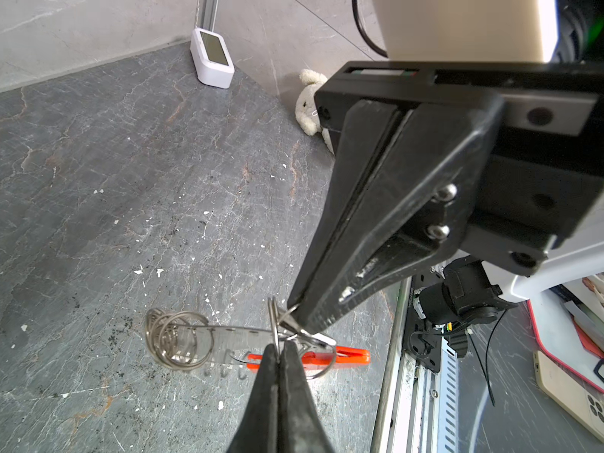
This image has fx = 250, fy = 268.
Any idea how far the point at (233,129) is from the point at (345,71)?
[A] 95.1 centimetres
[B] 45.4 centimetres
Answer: B
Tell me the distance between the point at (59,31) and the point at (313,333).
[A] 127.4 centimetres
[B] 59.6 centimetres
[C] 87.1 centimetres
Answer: B
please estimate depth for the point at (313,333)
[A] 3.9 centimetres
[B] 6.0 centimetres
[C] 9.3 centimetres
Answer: C
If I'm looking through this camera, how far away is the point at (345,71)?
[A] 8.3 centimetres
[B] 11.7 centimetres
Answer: B
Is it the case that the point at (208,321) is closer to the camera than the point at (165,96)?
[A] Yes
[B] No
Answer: A
